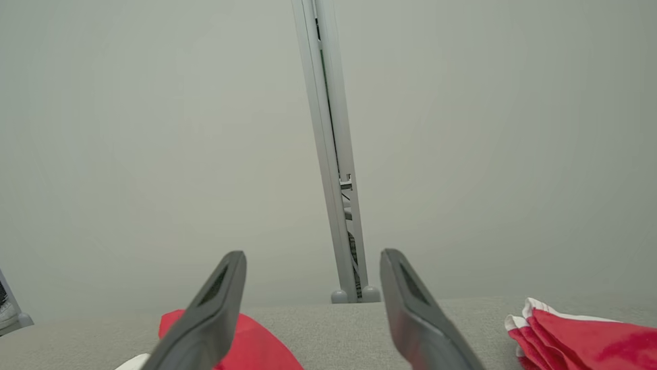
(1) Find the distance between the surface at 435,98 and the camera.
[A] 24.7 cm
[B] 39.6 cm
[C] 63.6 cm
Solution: [C]
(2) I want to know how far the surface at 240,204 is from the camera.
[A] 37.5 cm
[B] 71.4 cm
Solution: [B]
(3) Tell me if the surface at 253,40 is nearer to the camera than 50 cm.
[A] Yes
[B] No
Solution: [B]
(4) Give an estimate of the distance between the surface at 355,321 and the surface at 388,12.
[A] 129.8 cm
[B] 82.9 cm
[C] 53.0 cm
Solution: [C]
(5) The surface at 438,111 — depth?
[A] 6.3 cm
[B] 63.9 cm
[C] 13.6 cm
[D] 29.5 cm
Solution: [B]
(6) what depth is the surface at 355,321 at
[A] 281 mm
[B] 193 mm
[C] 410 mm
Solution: [C]
